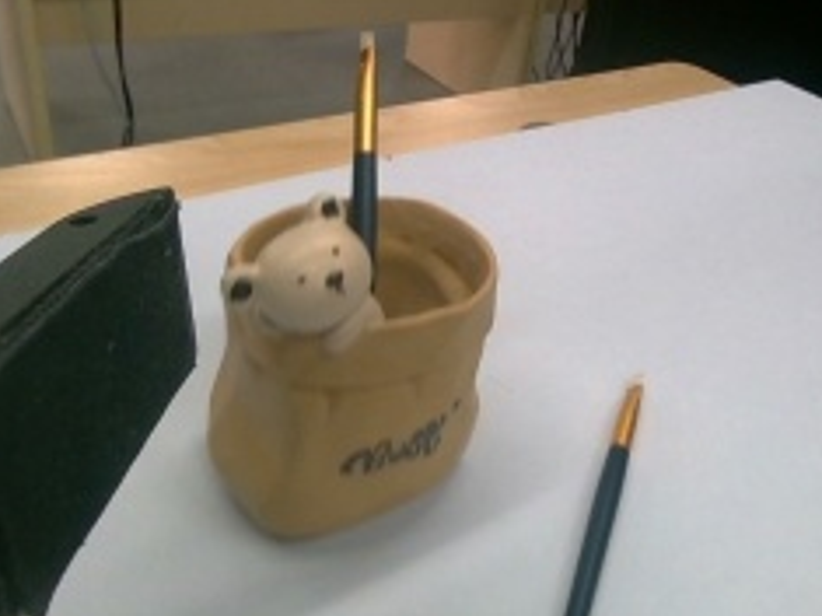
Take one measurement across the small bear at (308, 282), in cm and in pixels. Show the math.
True size ~ 3.2 cm
Opposite edges: (272, 239), (355, 338)
Size in the image = sqrt((355 - 272)**2 + (338 - 239)**2) = 129 px
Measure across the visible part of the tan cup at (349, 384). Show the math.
True size ~ 9.6 cm
Opposite edges: (222, 474), (494, 283)
Size in the image = sqrt((494 - 222)**2 + (474 - 283)**2) = 332 px
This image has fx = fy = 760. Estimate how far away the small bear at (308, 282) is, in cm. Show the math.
Distance from the camera = focal length * true size / size in the image = 760 * 3.2 / 129 = 18.9 cm
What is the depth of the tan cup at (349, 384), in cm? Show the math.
Distance from the camera = focal length * true size / size in the image = 760 * 9.6 / 332 = 22.0 cm
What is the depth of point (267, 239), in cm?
22.6
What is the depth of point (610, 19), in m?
1.527
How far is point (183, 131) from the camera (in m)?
1.901
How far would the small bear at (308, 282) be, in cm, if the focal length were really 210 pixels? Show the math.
Distance from the camera = focal length * true size / size in the image = 210 * 3.2 / 129 = 5.2 cm
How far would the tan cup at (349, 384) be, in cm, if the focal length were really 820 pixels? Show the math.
Distance from the camera = focal length * true size / size in the image = 820 * 9.6 / 332 = 23.7 cm
